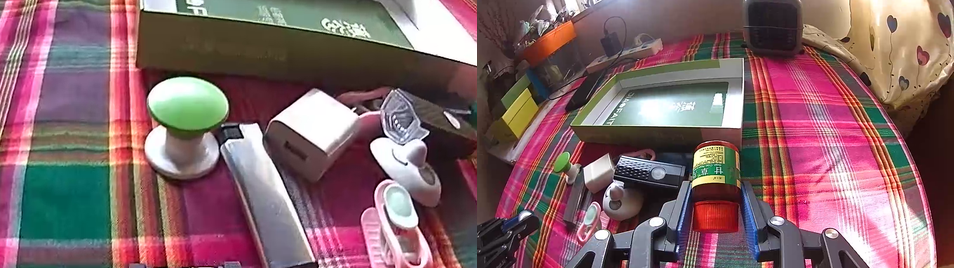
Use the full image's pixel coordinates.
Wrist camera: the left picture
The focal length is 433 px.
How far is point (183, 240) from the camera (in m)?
0.17
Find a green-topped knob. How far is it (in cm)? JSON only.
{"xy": [186, 128], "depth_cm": 16.6}
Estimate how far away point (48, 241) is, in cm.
16.1
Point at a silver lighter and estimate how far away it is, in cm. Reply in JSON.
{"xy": [269, 212], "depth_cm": 17.0}
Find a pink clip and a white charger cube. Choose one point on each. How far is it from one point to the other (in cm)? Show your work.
Pink clip: at (395, 244), depth ≈ 15.3 cm
White charger cube: at (310, 134), depth ≈ 18.5 cm
Gap across the image ≈ 5.1 cm
Depth gap = 18.5 - 15.3 = 3.2 cm
Distance = √(gap across the image² + depth gap²) = √(5.1² + 3.2²) = 6.0 cm
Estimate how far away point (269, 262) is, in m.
0.15
